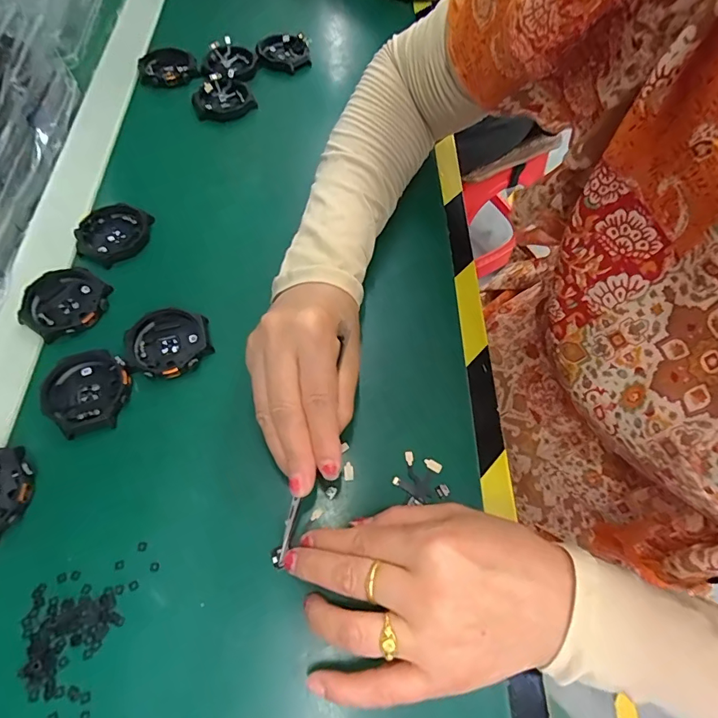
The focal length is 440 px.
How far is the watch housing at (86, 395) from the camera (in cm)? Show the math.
Endpoints: (40, 394), (131, 394)
Real size: about 5.7 cm
Apparent size = 131 - 40 = 91 px
Distance = focal length * real size / apparent size = 440 * 5.7 / 91 = 27.6 cm
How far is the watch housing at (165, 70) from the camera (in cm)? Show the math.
Endpoints: (137, 68), (198, 68)
Real size: about 5.8 cm
Apparent size = 198 - 137 = 61 px
Distance = focal length * real size / apparent size = 440 * 5.8 / 61 = 41.8 cm
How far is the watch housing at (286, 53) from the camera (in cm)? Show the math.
Endpoints: (256, 53), (310, 53)
Real size: about 5.4 cm
Apparent size = 310 - 256 = 54 px
Distance = focal length * real size / apparent size = 440 * 5.4 / 54 = 44.0 cm
